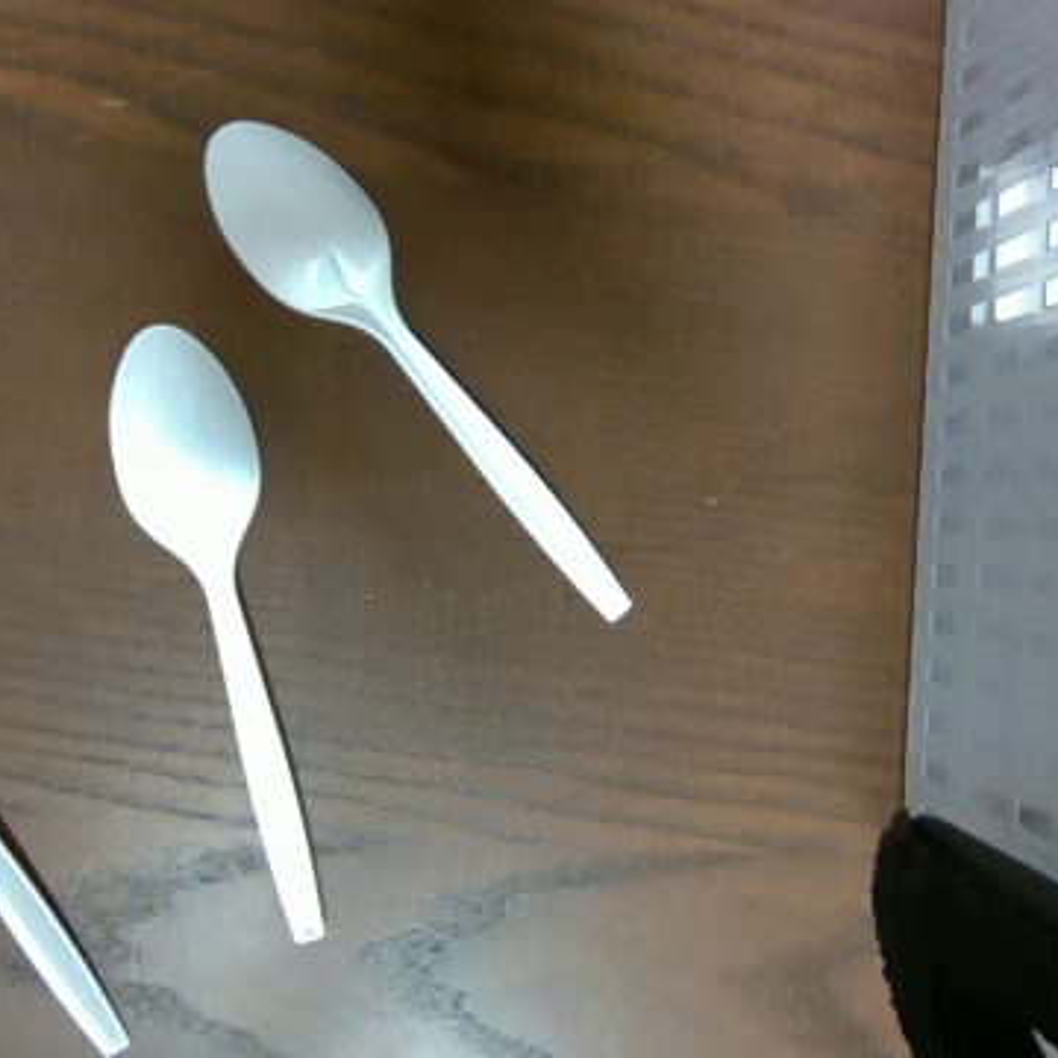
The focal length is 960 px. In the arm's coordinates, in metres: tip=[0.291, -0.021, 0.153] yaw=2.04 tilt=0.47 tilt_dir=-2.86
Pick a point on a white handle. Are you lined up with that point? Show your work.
White handle: at (257, 730)
Where the gripper would land: (354, 660)
Offset right in the picture ≈ -0.025 m
Offset up in the picture ≈ -0.019 m
Picture right, in the arm's axes = (cos(yaw), sin(yaw)) = (cos(2.04), sin(2.04)) = (-0.452, 0.892)
Picture up, in the arm's axes = (-sin(yaw), cos(yaw)) = (-0.892, -0.452)
Move = offset right × picture right + offset up × picture up = -0.025 × (-0.452, 0.892) + (-0.019) × (-0.892, -0.452) = (0.028, -0.014) m
Goal = tip + move = (0.291, -0.021) + (0.028, -0.014) = (0.319, -0.035) m
Length of the move = √(0.028² + (-0.014)²) = 0.031 m
Lined up (within 0.02 m)? 0.031 ≥ 0.02, so no
